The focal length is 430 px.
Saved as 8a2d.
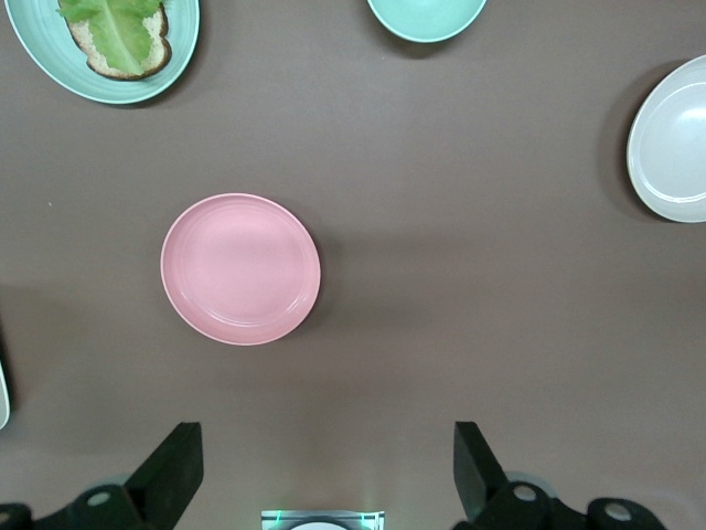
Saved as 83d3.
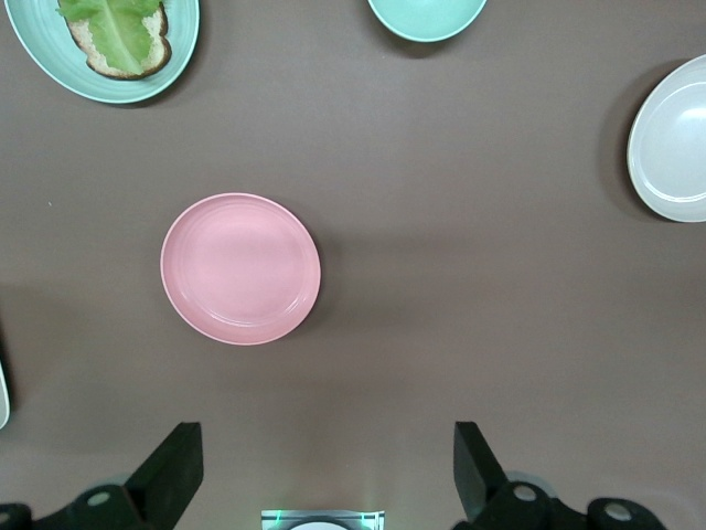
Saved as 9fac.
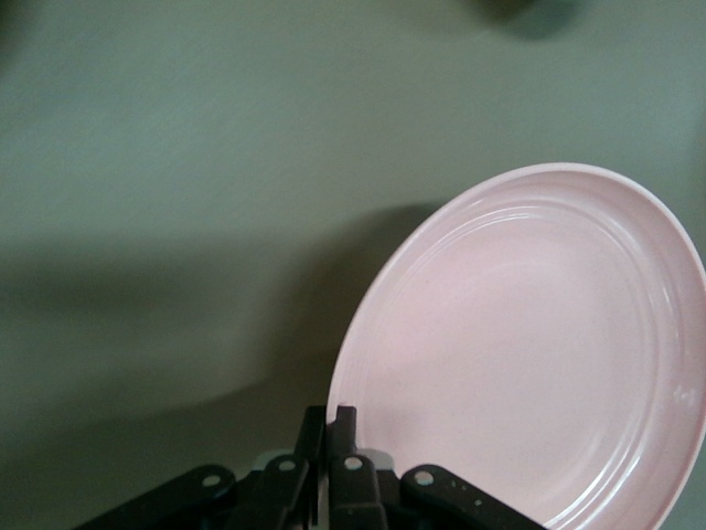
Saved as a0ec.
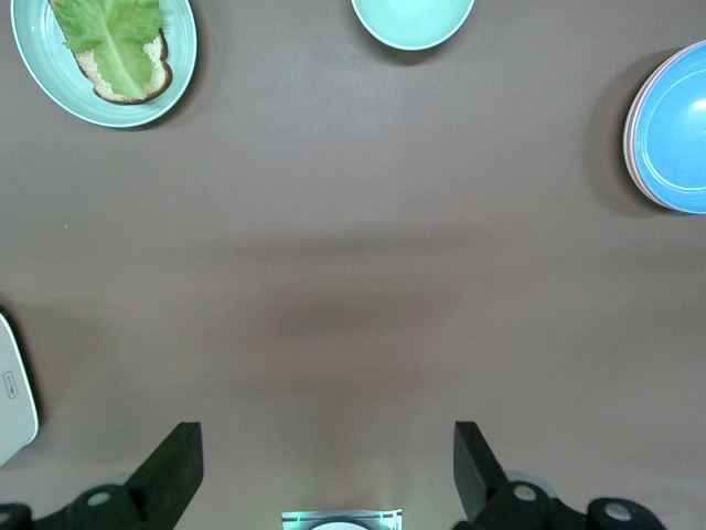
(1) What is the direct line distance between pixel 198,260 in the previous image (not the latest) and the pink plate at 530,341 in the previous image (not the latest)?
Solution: 14.5 centimetres
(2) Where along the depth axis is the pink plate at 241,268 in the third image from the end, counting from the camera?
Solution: 55.3 centimetres
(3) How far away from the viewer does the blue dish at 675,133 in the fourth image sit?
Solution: 51.5 centimetres
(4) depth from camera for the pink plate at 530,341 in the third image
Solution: 17.8 centimetres
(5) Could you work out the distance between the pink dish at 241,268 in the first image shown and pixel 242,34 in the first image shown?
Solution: 27.5 centimetres
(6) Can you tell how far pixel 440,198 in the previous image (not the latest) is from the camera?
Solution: 23.9 centimetres
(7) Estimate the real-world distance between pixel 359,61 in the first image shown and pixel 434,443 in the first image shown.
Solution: 53.3 centimetres
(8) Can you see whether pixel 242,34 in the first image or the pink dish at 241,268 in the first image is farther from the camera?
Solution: the pink dish at 241,268 in the first image
